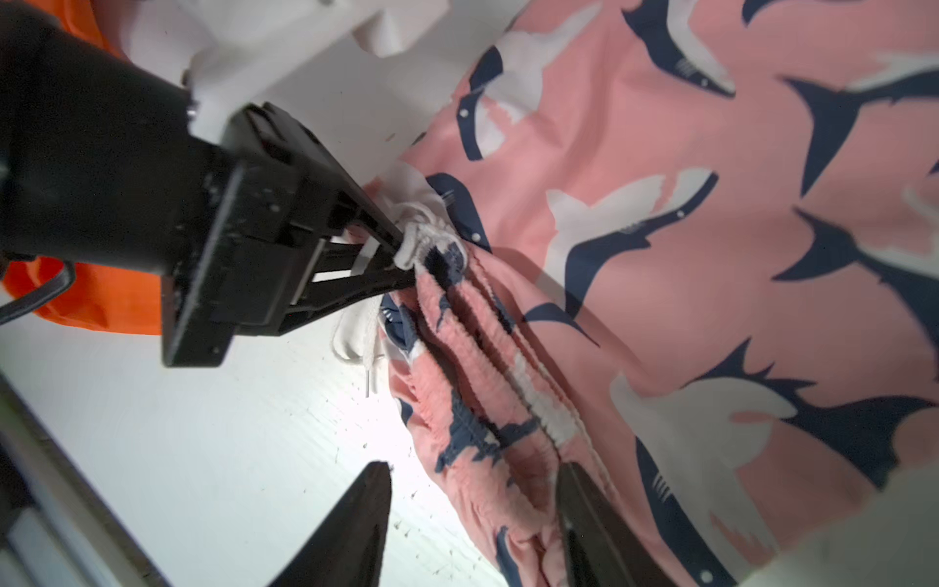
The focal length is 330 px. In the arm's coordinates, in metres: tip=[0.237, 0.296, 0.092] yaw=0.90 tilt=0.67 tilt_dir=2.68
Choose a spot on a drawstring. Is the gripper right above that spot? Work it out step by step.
Drawstring: at (356, 330)
Going straight down, the gripper lands at: (489, 438)
Error right in the picture ≈ -0.084 m
Error up in the picture ≈ 0.046 m
Picture right, in the arm's axes = (cos(yaw), sin(yaw)) = (cos(0.90), sin(0.90)) = (0.622, 0.783)
Picture up, in the arm's axes = (-sin(yaw), cos(yaw)) = (-0.783, 0.622)
Move = error right * picture right + error up * picture up = -0.084 * (0.622, 0.783) + 0.046 * (-0.783, 0.622) = (-0.088, -0.037) m
Goal = tip + move = (0.237, 0.296) + (-0.088, -0.037) = (0.149, 0.259) m
Distance to move = sqrt((-0.088)^2 + (-0.037)^2) = 0.095 m
Lined up (within 0.02 m)? 0.095 >= 0.02, so no
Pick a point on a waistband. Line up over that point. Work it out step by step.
Waistband: at (483, 366)
Going straight down, the gripper lands at: (489, 438)
Error right in the picture ≈ -0.003 m
Error up in the picture ≈ 0.028 m
Picture right, in the arm's axes = (cos(yaw), sin(yaw)) = (cos(0.90), sin(0.90)) = (0.622, 0.783)
Picture up, in the arm's axes = (-sin(yaw), cos(yaw)) = (-0.783, 0.622)
Move = error right * picture right + error up * picture up = -0.003 * (0.622, 0.783) + 0.028 * (-0.783, 0.622) = (-0.024, 0.015) m
Goal = tip + move = (0.237, 0.296) + (-0.024, 0.015) = (0.213, 0.311) m
Distance to move = sqrt((-0.024)^2 + 0.015^2) = 0.028 m
Lined up before moving (within 0.02 m)? 0.028 >= 0.02, so no
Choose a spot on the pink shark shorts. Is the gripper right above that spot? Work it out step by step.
Pink shark shorts: at (712, 243)
Going straight down, the gripper lands at: (489, 438)
Error right in the picture ≈ 0.106 m
Error up in the picture ≈ 0.083 m
Picture right, in the arm's axes = (cos(yaw), sin(yaw)) = (cos(0.90), sin(0.90)) = (0.622, 0.783)
Picture up, in the arm's axes = (-sin(yaw), cos(yaw)) = (-0.783, 0.622)
Move = error right * picture right + error up * picture up = 0.106 * (0.622, 0.783) + 0.083 * (-0.783, 0.622) = (0.001, 0.135) m
Goal = tip + move = (0.237, 0.296) + (0.001, 0.135) = (0.238, 0.431) m
Distance to move = sqrt(0.001^2 + 0.135^2) = 0.135 m
Lined up (within 0.02 m)? 0.135 >= 0.02, so no
